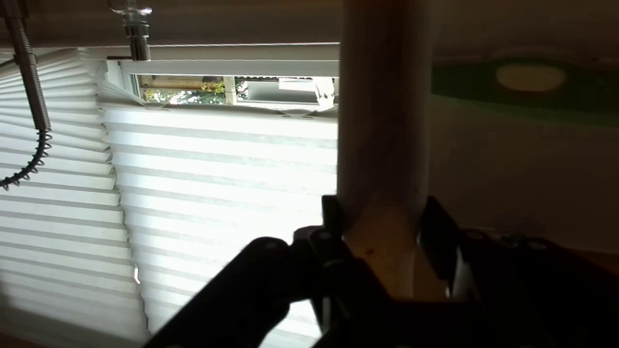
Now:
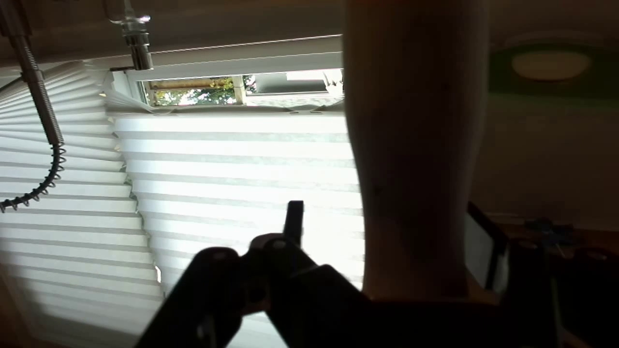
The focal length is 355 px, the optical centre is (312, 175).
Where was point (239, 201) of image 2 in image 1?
[224, 201]
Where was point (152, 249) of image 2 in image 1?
[131, 245]
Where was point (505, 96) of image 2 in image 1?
[488, 105]
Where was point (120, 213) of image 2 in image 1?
[101, 206]
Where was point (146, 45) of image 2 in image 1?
[145, 37]
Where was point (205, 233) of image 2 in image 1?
[187, 231]
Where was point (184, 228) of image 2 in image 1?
[166, 225]
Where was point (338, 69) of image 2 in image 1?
[330, 78]
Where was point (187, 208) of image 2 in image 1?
[171, 204]
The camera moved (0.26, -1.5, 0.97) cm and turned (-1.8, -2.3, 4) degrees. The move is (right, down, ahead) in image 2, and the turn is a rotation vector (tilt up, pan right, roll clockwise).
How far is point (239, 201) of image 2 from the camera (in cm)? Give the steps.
In image 1: (224, 201)
Lens distortion: small
With the camera's turn undone = (224, 201) rotated by (1.8, 2.3, -4) degrees = (241, 195)
Parallax in y = 195 - 201 = -6 px, too small to triangulate
Depth by eye ≈ 83.0 cm
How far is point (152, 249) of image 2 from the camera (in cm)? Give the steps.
In image 1: (131, 245)
Lens distortion: small
With the camera's turn undone = (131, 245) rotated by (1.8, 2.3, -4) degrees = (154, 244)
Parallax in y = 244 - 249 = -5 px, too small to triangulate
Depth by eye ≈ 99.8 cm
